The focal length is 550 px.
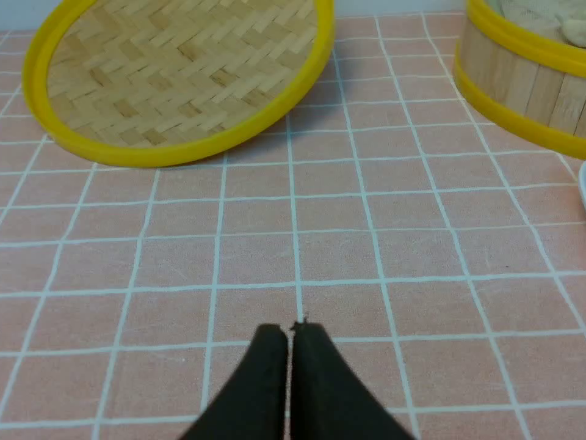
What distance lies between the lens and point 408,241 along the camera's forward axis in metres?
0.337

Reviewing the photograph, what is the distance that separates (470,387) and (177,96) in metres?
0.312

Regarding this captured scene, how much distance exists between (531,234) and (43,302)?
28.9 cm

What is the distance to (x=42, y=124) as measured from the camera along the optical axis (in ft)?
1.360

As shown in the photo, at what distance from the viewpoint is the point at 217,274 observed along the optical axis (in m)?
0.318

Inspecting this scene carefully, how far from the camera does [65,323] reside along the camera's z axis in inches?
11.53

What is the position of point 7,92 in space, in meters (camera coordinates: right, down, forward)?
(-0.250, -0.112, 0.480)

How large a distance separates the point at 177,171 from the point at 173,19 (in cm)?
18.0

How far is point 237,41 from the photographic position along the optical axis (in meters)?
0.475

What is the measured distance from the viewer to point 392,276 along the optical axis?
0.316m

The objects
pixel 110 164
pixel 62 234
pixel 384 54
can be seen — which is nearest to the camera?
pixel 62 234

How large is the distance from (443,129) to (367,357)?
22.1 cm

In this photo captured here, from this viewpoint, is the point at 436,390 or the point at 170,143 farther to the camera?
the point at 170,143

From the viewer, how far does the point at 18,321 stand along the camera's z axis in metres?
0.294

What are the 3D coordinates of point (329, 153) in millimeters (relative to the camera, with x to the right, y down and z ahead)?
(27, -49, 407)

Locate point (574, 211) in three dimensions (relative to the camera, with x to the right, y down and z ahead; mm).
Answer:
(178, -6, 357)

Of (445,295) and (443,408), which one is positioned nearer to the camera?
(443,408)

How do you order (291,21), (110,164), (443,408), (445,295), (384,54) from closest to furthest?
(443,408) → (445,295) → (110,164) → (291,21) → (384,54)

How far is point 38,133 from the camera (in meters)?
0.431

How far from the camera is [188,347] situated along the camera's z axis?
280 millimetres

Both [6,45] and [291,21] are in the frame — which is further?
[6,45]

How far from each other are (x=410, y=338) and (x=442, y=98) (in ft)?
0.820

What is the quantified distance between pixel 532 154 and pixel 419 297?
16.8cm
